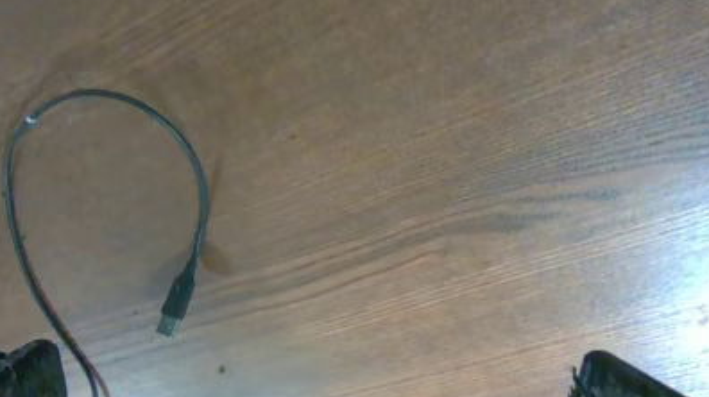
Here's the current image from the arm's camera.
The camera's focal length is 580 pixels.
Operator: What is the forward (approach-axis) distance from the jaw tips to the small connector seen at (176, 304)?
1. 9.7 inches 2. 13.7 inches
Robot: 1. 9.7 inches
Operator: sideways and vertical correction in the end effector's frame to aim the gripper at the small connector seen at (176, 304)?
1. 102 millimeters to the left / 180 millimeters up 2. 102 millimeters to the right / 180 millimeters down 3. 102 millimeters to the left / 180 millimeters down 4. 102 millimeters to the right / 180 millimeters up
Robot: 3. 102 millimeters to the left / 180 millimeters down
